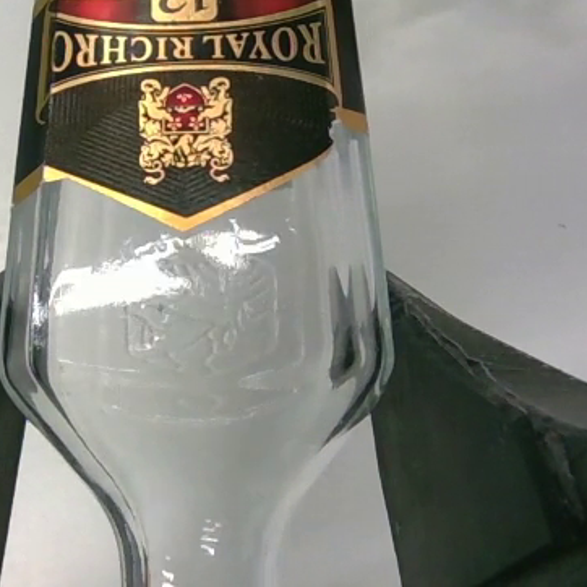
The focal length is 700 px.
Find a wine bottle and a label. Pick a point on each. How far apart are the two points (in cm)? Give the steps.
Wine bottle: pixel (198, 339), depth ≈ 10.8 cm
Label: pixel (193, 85), depth ≈ 12.3 cm
Gap in the image plane ≈ 4.2 cm
Depth gap = 12.3 - 10.8 = 1.5 cm
Distance = sqrt(gap in the image plane^2 + depth gap^2) = sqrt(4.2^2 + 1.5^2) = 4.5 cm
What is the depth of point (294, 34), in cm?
12.7
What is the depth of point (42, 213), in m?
0.117
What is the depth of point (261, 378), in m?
0.107
